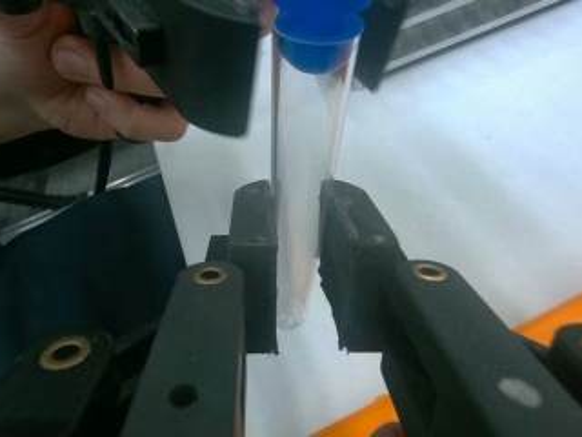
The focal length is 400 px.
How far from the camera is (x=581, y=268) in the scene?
19.7cm

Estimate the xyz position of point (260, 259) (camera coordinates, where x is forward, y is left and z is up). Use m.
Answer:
(0.080, 0.006, -0.008)

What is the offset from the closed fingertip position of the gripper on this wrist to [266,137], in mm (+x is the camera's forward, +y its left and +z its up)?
(197, 22, 70)

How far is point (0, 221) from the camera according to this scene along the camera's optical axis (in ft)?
4.32

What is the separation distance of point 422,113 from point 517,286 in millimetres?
144

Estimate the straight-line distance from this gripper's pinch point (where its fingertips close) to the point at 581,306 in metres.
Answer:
0.10

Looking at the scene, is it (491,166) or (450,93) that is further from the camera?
(450,93)

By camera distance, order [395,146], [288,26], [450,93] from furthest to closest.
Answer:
[450,93] > [395,146] > [288,26]

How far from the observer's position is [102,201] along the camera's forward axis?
1.153 ft

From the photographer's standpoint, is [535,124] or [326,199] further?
[535,124]

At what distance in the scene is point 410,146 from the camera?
0.27 metres

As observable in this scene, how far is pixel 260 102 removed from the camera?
0.34m

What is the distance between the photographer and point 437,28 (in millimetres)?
316

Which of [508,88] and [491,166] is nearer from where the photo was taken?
[491,166]

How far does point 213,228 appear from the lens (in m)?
0.26

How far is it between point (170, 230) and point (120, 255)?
0.143 feet

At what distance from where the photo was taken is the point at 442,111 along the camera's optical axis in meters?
0.29

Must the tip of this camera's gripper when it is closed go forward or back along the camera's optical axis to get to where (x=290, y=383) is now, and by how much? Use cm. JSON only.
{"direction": "forward", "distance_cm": 7.4}

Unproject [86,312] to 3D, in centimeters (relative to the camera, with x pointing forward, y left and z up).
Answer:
(28.3, 15.1, -6.9)

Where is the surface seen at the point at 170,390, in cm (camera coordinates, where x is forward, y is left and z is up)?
(4.9, 1.5, -2.2)

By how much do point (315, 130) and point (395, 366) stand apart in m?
0.05

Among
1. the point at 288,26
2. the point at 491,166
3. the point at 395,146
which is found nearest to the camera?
the point at 288,26

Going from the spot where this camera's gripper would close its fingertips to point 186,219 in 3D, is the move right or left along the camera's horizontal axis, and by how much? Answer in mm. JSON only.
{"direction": "left", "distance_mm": 75}

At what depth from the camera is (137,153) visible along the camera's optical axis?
134.7 centimetres

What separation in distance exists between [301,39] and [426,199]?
0.634 ft

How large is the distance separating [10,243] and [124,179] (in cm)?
100.5
